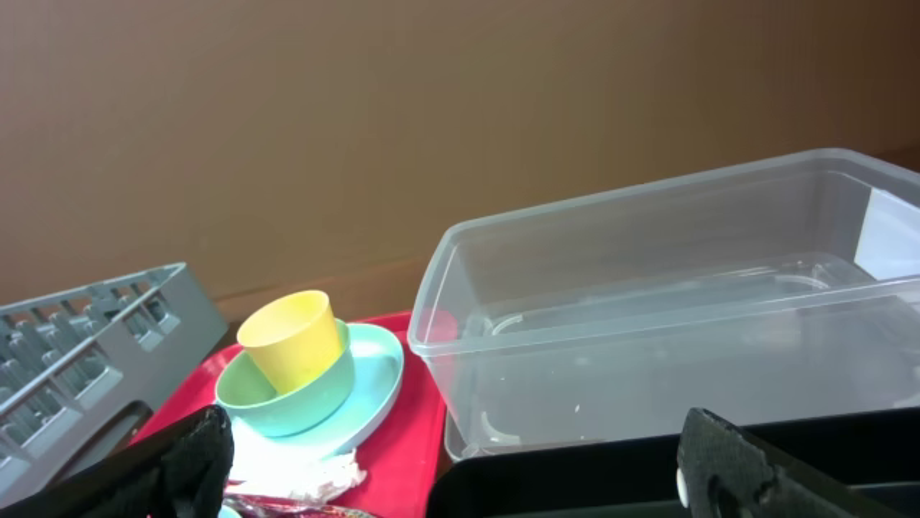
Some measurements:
Question: From this vantage point, how far off is the cup @ [292, 338]?
Answer: 34.7 cm

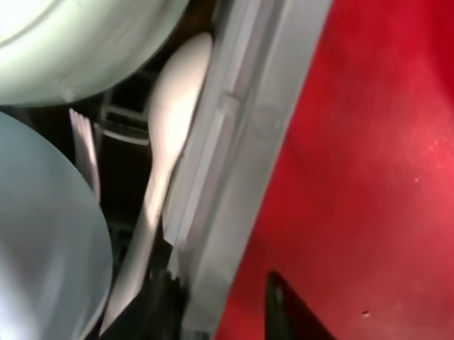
Question: From this vantage point, how far off is the white spoon @ [172, 95]?
Answer: 12.4 cm

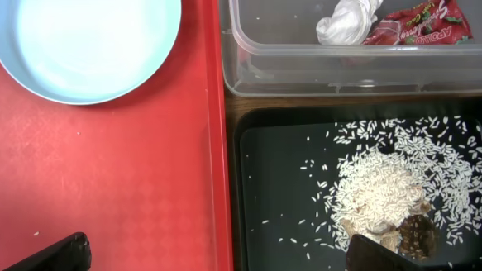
Question: From this vantage point, how far off is the tissue?
Answer: 24.2 cm

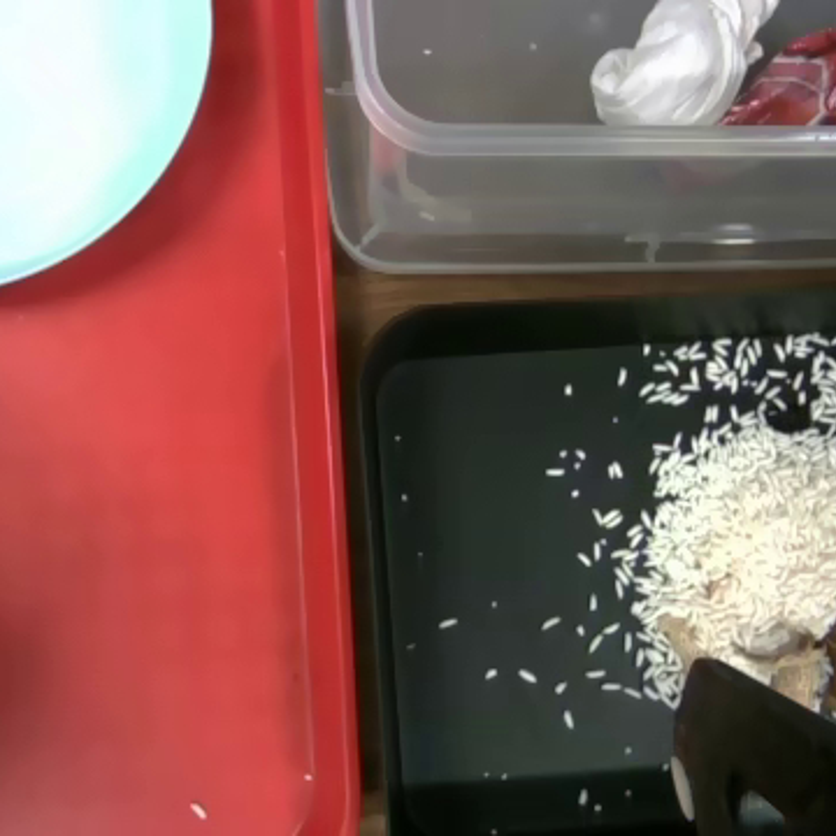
Question: From this vantage point, how far off is the black tray @ [512, 579]?
Answer: 25.9 cm

